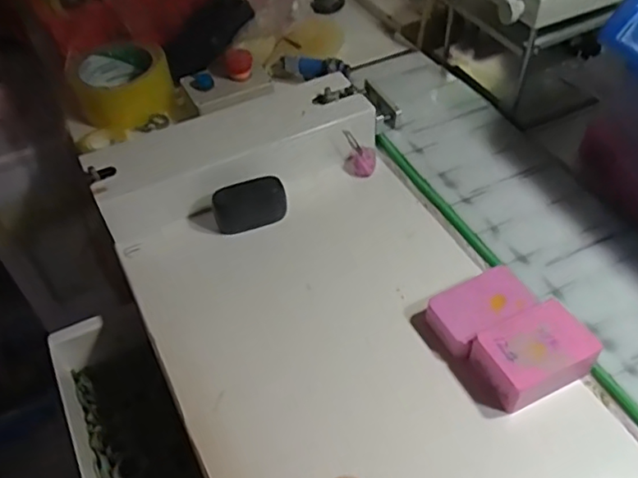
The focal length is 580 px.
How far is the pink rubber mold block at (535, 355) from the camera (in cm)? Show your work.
Opposite edges: (484, 380), (587, 327)
Actual span ≈ 7.6 cm
Span in the image = √((587 - 484)² + (380 - 327)²) = 116 px
Distance = focal length × actual span / span in the image = 580 × 7.6 / 116 = 38.0 cm
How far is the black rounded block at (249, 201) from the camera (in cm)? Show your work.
Opposite edges: (213, 215), (286, 195)
Actual span ≈ 6.6 cm
Span in the image = √((286 - 213)² + (215 - 195)²) = 76 px
Distance = focal length × actual span / span in the image = 580 × 6.6 / 76 = 50.4 cm
